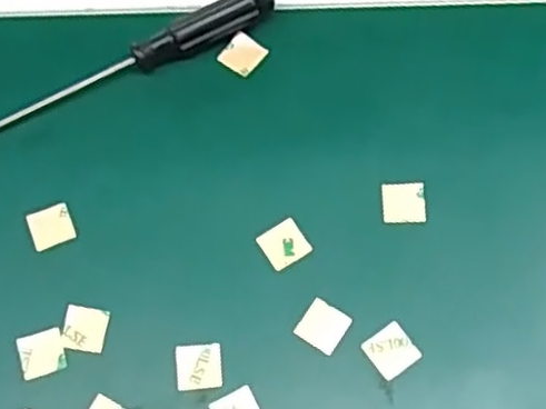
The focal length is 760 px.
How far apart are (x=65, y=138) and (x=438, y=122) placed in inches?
5.76

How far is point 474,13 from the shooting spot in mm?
310

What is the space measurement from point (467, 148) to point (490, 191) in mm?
19

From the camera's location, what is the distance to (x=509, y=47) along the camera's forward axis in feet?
0.999

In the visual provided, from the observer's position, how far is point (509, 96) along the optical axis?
298 millimetres

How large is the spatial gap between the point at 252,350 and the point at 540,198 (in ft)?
0.395

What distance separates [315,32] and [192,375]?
14.6cm

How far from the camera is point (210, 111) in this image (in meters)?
0.306

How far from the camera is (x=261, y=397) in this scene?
0.261 m

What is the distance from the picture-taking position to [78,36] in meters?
0.322

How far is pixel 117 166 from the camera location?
11.75 inches

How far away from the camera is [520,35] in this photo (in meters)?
0.306

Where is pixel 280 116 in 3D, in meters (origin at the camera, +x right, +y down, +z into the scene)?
(0.003, -0.035, 0.303)

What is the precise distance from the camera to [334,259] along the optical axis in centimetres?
27.8

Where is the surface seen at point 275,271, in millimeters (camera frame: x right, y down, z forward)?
(1, 25, 278)

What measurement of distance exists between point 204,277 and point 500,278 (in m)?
0.107

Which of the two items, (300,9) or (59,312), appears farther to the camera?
(300,9)

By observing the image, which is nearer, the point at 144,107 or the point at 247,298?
the point at 247,298

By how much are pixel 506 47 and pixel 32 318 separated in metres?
0.209

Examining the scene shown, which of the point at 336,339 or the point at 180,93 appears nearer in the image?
the point at 336,339

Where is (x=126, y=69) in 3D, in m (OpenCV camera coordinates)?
(-0.059, -0.054, 0.311)
